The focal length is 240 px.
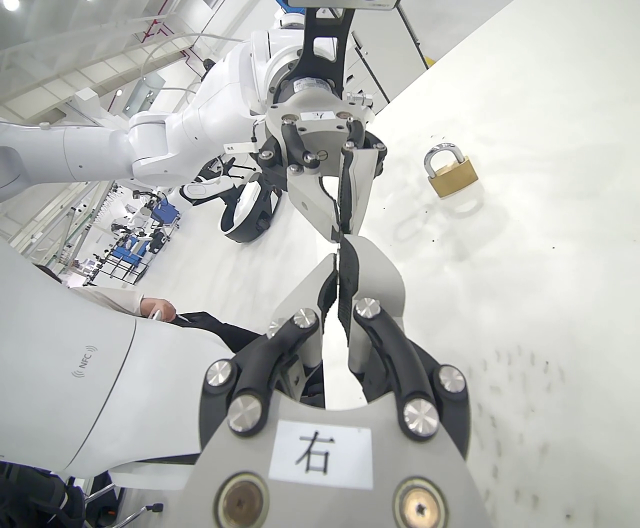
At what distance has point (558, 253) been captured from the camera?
173mm

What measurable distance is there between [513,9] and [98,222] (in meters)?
5.785

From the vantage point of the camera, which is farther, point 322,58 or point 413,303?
point 413,303

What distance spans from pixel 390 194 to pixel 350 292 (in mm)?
277

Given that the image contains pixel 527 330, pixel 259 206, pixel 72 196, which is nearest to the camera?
pixel 527 330

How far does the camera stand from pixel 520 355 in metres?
0.159

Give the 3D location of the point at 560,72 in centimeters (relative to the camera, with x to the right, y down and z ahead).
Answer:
(26.8, -20.6, 24.7)

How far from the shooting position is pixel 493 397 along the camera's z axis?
15.8cm

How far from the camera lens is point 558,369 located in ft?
0.464

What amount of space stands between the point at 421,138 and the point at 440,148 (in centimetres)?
14.2

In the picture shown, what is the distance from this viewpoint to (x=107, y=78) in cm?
376.4

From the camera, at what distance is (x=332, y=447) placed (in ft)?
0.163

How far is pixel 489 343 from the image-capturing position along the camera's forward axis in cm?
17.6

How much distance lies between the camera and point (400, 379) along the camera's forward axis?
0.064 metres

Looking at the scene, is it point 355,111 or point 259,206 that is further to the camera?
point 259,206

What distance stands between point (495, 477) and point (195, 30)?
6751 mm

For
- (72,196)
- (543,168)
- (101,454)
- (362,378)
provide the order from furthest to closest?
(72,196) > (101,454) > (543,168) > (362,378)

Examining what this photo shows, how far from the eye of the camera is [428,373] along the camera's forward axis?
0.072 m

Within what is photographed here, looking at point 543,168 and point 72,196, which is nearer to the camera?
point 543,168

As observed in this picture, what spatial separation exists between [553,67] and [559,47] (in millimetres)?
42

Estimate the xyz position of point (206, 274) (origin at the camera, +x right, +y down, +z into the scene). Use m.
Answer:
(-1.479, 0.271, 2.991)

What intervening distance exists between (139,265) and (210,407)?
18.026 ft

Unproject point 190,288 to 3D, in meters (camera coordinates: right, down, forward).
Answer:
(-1.769, 0.469, 3.115)
